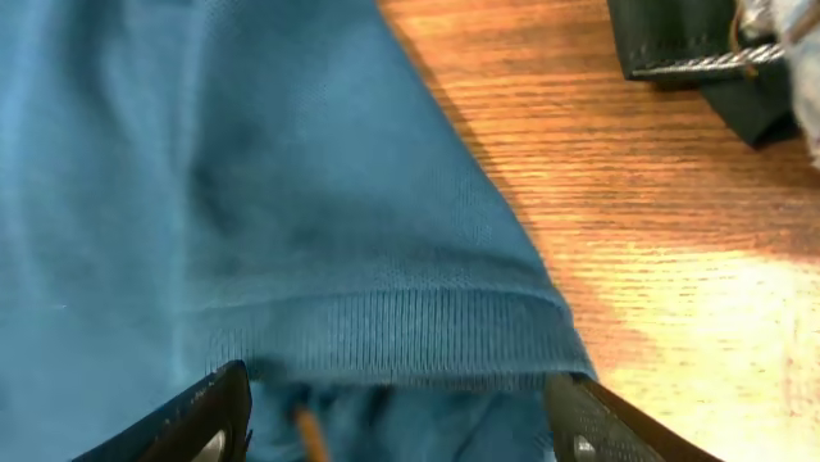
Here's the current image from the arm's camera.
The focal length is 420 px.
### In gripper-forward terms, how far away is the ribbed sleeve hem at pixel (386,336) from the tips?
16 mm.

